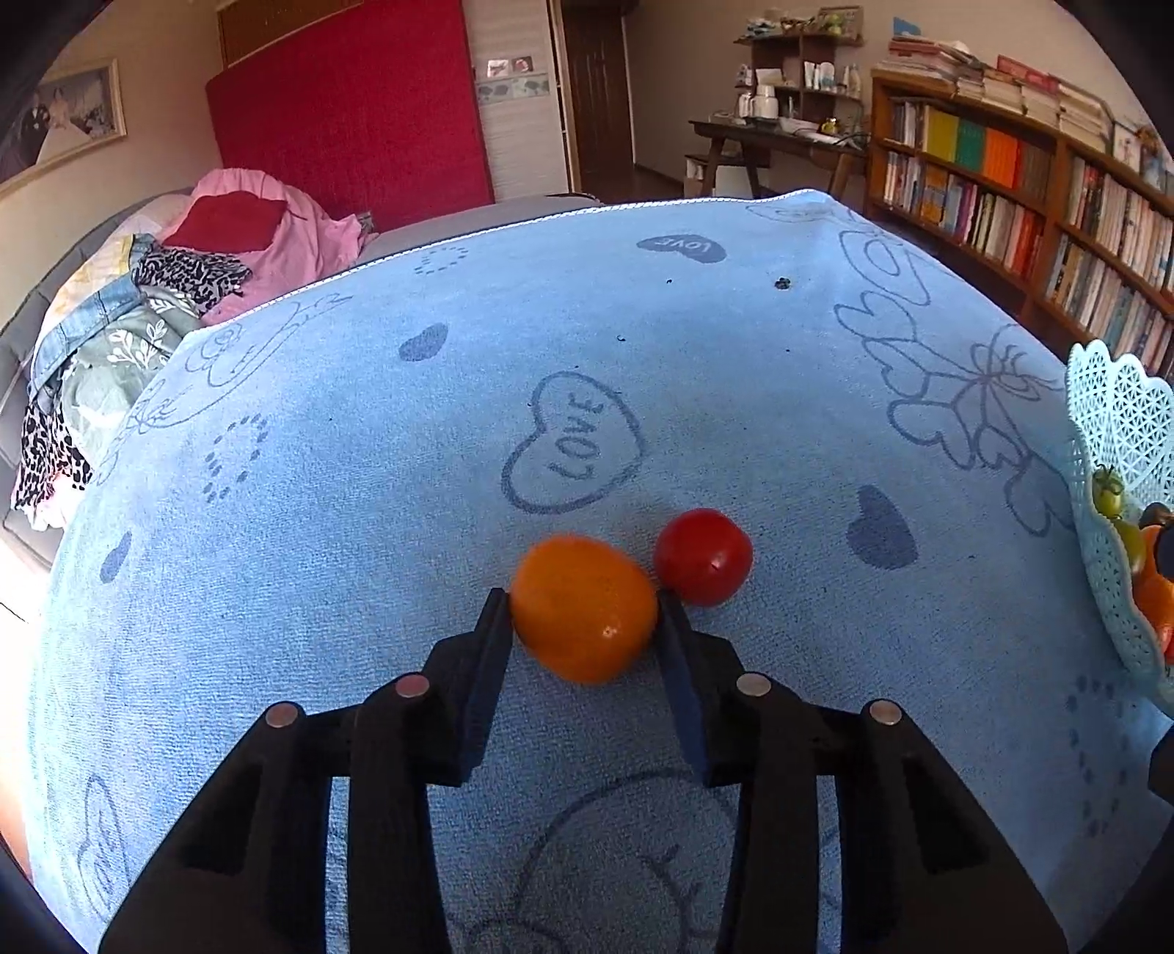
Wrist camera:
> Turn this picture through a full turn: is the blue patterned cloth at (312,501) then on the right or left of it?
a: right b: left
b
> Would the test x < width / 2 evaluate to true for the blue patterned cloth at (312,501)?
a: no b: yes
b
